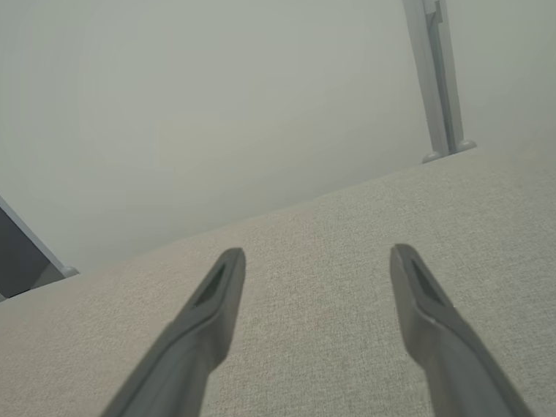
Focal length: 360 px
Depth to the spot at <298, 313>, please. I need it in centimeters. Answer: 29.5 centimetres
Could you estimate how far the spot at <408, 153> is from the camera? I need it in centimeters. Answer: 72.3 centimetres
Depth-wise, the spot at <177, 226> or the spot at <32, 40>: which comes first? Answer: the spot at <32, 40>
